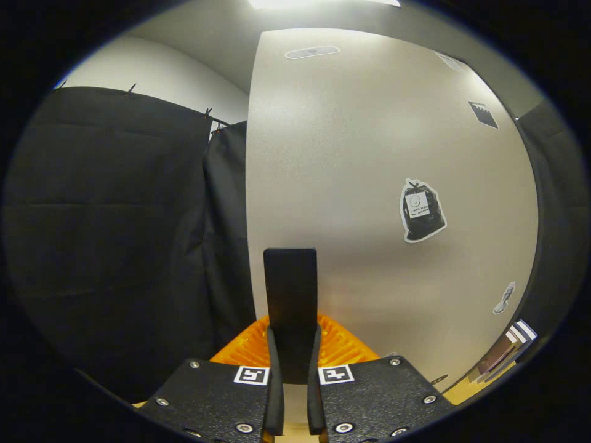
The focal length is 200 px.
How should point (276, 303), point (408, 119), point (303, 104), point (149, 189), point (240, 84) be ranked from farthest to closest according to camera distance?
1. point (240, 84)
2. point (149, 189)
3. point (303, 104)
4. point (408, 119)
5. point (276, 303)

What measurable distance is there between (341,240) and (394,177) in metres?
0.077

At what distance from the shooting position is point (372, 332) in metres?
0.150

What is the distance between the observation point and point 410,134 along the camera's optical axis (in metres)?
0.143

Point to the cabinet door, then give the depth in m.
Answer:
(378, 185), 0.152 m

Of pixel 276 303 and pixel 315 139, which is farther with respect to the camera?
pixel 315 139

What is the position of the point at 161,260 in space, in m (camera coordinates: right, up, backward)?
(-0.686, -0.223, -0.817)

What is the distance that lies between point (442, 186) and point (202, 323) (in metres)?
1.148

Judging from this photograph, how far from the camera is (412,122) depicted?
0.464 feet

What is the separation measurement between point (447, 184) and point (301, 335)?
0.617 ft

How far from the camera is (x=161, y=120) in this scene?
0.714 meters

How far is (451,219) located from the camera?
5.33 inches

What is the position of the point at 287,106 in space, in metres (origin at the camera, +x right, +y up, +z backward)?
(-0.008, 0.136, -0.172)

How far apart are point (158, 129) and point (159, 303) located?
1.040m

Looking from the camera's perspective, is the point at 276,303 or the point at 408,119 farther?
the point at 408,119

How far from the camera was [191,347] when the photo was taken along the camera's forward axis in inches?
31.96

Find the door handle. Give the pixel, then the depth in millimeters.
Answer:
[290,295], 122 millimeters

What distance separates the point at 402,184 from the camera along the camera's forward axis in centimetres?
14.6

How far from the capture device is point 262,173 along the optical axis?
0.174 m
